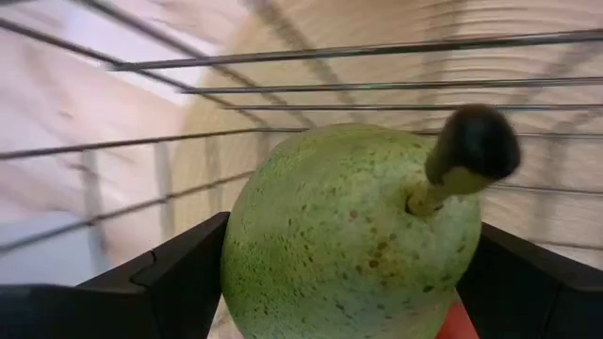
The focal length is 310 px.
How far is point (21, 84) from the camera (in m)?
0.244
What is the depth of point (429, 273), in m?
0.065
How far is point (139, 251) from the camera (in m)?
0.236
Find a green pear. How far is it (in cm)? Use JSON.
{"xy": [349, 236], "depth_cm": 6.6}
